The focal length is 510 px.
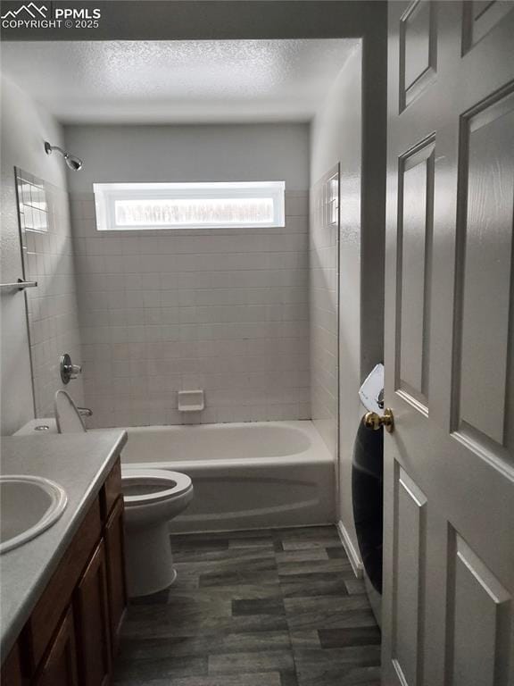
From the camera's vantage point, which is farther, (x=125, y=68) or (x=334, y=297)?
(x=334, y=297)

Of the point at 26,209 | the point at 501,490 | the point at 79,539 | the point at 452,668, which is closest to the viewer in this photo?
the point at 501,490

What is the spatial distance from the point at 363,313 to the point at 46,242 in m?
1.79

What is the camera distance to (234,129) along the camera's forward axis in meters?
3.28

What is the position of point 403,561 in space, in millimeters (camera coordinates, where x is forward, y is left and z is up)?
(1345, -388, -576)

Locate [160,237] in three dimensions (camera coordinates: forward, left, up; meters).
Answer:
(3.37, 0.64, 0.70)

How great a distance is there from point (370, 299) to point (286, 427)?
1.46 m

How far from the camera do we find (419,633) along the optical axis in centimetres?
122

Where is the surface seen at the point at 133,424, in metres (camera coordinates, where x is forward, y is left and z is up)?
(3.51, 0.85, -0.56)

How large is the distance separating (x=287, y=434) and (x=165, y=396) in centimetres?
88

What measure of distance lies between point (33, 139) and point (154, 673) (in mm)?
2511

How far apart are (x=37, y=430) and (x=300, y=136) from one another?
2.38 m

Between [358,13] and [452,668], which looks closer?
[452,668]

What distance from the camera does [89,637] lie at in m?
1.42

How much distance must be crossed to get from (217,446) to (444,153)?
2.72 metres

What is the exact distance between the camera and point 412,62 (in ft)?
3.90

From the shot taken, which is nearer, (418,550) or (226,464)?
(418,550)

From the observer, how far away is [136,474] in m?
2.50

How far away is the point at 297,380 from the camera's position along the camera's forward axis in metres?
3.54

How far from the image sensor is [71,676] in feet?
4.11

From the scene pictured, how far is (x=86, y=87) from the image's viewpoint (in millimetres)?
2570

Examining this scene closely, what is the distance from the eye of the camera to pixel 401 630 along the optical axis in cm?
137

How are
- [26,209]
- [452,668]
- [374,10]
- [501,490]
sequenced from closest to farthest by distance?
[501,490] → [452,668] → [374,10] → [26,209]
